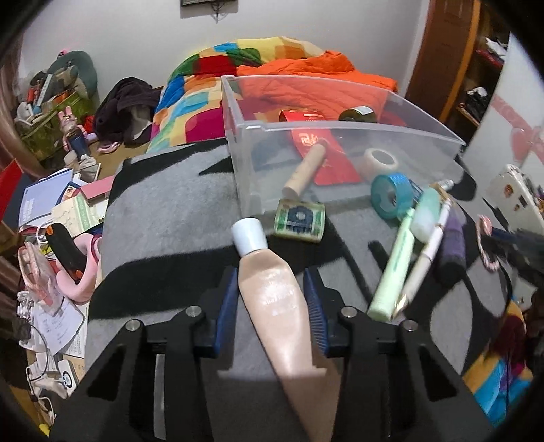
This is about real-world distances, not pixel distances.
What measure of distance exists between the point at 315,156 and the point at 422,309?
0.132 metres

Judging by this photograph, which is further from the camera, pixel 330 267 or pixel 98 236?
pixel 98 236

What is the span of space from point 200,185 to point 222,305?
0.118 metres

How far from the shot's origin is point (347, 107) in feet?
0.868

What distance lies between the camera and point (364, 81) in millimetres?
491

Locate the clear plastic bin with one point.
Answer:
(339, 130)

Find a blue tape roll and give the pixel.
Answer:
(390, 195)

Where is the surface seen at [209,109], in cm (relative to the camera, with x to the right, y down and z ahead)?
(-14.6, -25.8, 42.7)

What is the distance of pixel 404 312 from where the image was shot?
0.358 feet

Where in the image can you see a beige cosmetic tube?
[282,326]

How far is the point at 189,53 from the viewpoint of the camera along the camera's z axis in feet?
3.632

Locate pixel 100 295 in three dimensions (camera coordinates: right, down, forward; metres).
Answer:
(-0.118, 0.052, 0.101)

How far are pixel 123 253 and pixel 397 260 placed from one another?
19.4 centimetres

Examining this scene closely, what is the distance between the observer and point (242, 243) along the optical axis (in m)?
0.130

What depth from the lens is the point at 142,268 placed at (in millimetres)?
117

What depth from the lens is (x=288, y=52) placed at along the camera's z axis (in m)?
0.669

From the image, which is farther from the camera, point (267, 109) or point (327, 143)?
point (267, 109)

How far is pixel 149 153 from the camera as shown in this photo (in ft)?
0.703

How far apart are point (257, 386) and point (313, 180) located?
0.139m

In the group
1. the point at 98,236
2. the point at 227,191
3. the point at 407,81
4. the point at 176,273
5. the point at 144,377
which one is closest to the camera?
the point at 144,377
